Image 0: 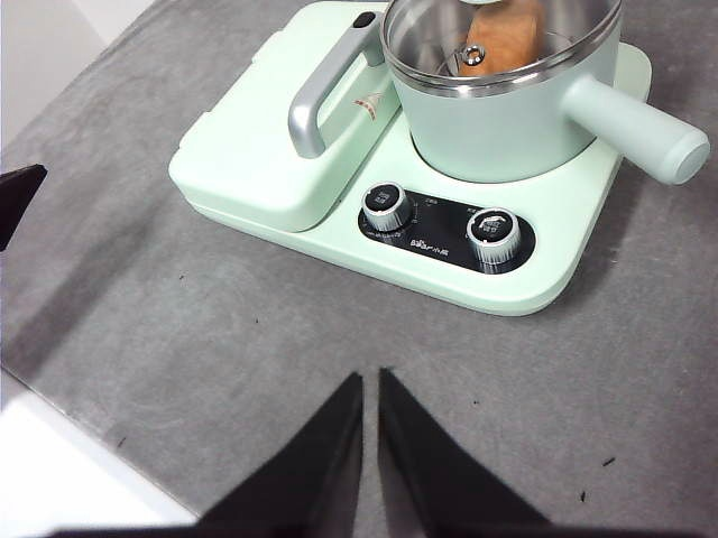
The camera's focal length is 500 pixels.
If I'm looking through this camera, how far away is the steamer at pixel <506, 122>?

12.6 inches

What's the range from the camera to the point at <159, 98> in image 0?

27.6 inches

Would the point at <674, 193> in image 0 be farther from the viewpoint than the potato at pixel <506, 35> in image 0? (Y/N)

Y

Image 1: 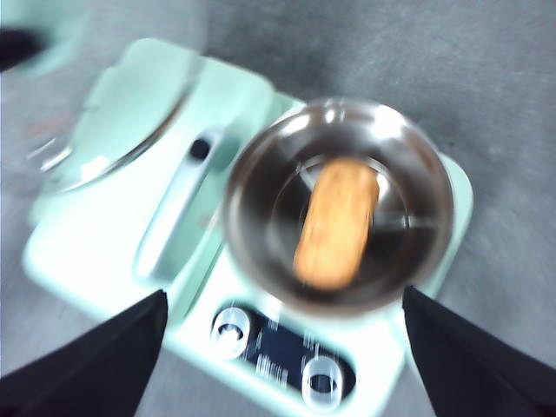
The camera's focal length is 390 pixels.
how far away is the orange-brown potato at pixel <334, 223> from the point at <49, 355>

7.8 inches

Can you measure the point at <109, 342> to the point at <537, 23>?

18.4 inches

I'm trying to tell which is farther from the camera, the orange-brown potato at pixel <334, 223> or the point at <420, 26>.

the point at <420, 26>

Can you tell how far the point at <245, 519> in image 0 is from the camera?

2.7 inches

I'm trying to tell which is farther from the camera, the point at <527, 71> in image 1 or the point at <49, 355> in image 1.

the point at <527, 71> in image 1

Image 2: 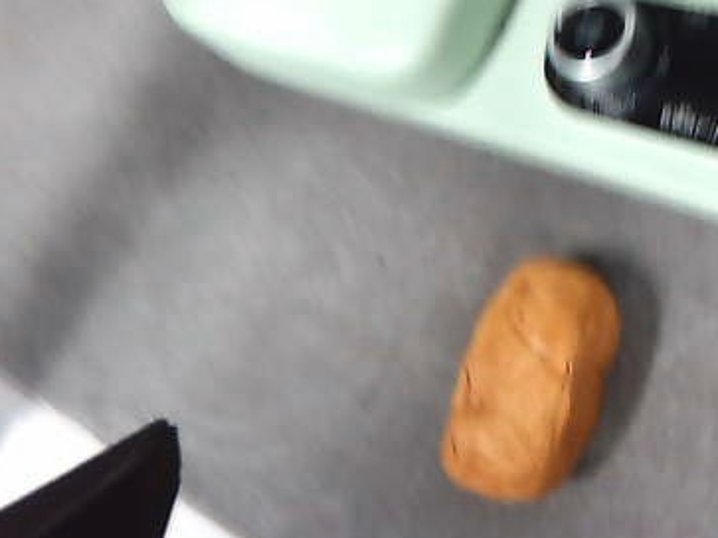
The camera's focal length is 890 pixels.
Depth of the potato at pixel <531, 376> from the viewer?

12.3 inches

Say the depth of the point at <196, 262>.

19.1 inches

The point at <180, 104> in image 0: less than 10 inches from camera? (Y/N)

N

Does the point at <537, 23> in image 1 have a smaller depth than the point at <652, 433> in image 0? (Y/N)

N

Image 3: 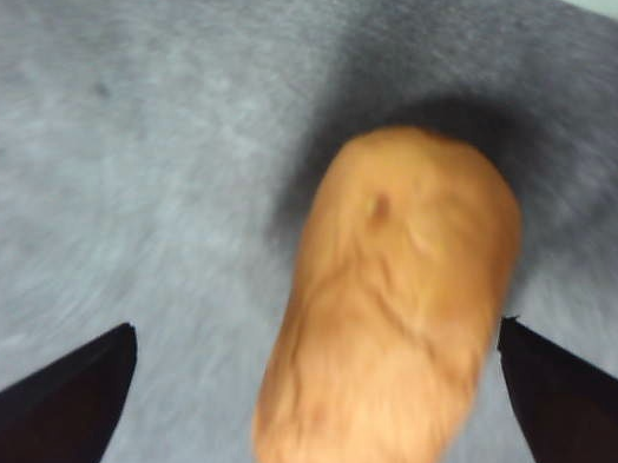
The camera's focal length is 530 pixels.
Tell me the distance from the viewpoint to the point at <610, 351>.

5.7 inches

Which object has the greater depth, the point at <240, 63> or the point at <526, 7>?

the point at <240, 63>

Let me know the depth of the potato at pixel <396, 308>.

4.2 inches

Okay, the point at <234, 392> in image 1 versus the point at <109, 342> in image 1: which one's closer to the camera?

the point at <109, 342> in image 1

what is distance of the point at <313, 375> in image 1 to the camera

12.3 inches

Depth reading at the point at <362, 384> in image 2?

16.1 inches

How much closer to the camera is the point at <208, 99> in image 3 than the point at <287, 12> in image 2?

8.2 inches

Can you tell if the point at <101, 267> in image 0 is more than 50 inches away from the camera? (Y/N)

N

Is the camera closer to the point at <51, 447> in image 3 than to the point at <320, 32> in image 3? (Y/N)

Y

